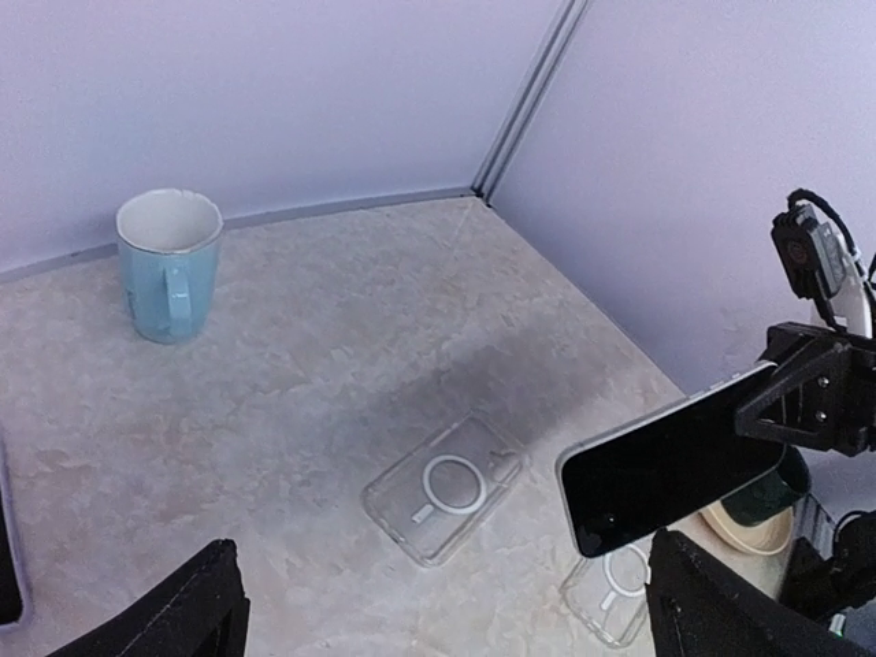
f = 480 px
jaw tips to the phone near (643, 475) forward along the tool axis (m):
0.107
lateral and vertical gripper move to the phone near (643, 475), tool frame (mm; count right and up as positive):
+104, -79
